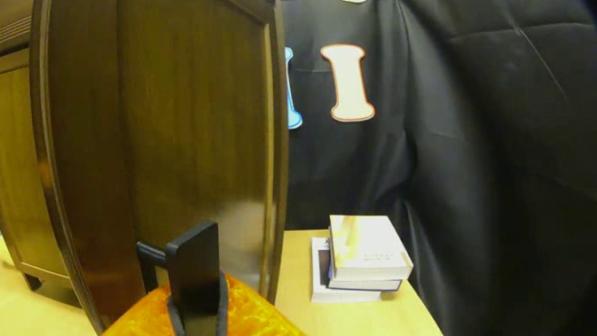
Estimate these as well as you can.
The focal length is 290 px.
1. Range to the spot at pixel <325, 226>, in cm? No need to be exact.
I'd say 110 cm.
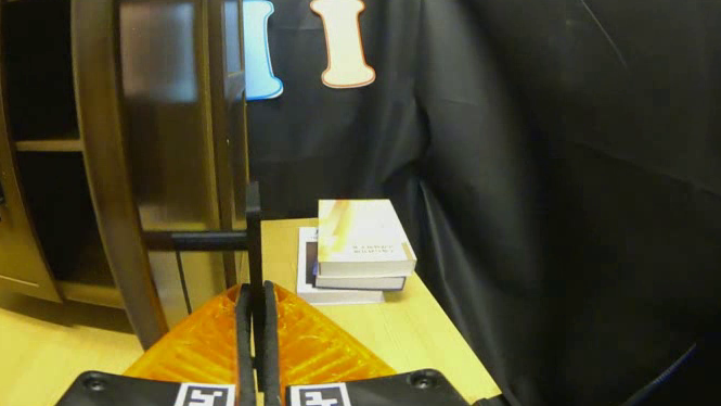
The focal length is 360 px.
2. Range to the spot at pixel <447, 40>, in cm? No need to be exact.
I'd say 87 cm.
